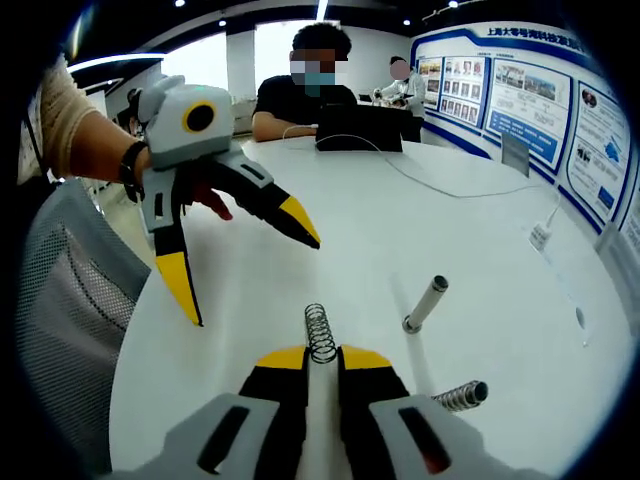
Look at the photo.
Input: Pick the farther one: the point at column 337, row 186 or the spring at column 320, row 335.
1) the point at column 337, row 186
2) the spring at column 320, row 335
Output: 1
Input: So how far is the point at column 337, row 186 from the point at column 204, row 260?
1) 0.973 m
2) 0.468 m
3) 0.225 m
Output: 3
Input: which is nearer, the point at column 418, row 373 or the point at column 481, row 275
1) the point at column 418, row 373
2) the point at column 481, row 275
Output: 1
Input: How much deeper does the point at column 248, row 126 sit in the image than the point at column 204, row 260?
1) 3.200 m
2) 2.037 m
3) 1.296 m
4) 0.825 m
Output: 1
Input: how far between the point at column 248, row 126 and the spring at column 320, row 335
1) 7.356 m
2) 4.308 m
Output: 2
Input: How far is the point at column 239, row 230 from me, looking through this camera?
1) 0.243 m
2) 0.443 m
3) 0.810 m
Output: 1
